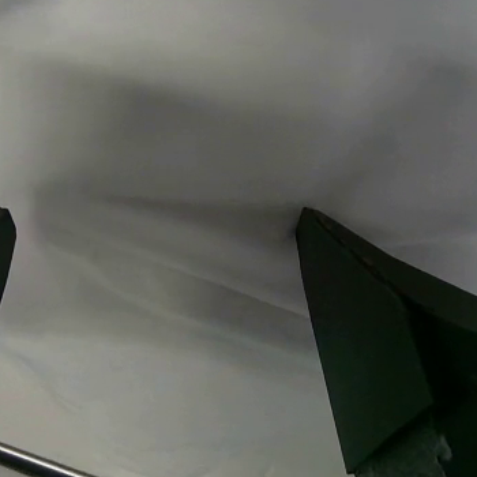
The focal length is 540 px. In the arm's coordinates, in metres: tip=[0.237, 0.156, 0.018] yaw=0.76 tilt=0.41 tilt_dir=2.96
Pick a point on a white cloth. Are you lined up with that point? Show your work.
White cloth: at (154, 41)
Spot straight below the gripper: (165, 198)
Offset right in the picture: about -0.002 m
Offset up in the picture: about 0.049 m
Picture right, in the arm's axes = (cos(yaw), sin(yaw)) = (cos(0.76), sin(0.76)) = (0.725, 0.689)
Picture up, in the arm's axes = (-sin(yaw), cos(yaw)) = (-0.689, 0.725)
Move = offset right * picture right + offset up * picture up = -0.002 * (0.725, 0.689) + 0.049 * (-0.689, 0.725) = (-0.035, 0.034) m
Goal = tip + move = (0.237, 0.156) + (-0.035, 0.034) = (0.202, 0.190) m
Length of the move = sqrt((-0.035)^2 + 0.034^2) = 0.049 m
Lined up (within 0.02 m)? 0.049 >= 0.02, so no
